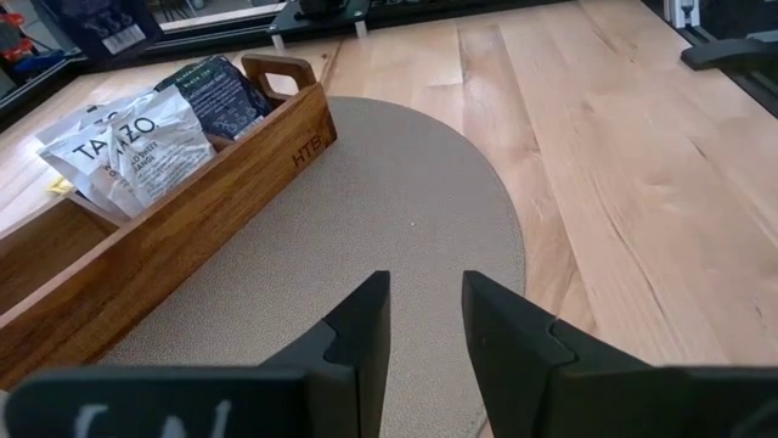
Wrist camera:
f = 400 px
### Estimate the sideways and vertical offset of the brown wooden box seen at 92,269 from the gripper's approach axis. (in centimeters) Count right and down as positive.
[-15.7, 3.2]

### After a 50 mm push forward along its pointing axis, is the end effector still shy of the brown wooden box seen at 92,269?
Yes

